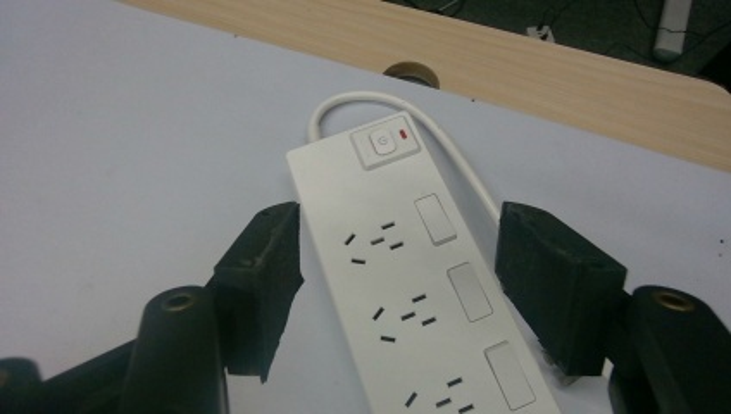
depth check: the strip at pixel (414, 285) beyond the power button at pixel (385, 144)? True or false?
false
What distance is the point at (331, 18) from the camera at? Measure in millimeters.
340 mm
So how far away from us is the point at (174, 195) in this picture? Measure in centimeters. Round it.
26 cm
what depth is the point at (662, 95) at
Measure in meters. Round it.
0.29 m
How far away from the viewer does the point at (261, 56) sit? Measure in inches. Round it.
12 in
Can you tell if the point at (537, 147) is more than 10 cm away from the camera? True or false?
true
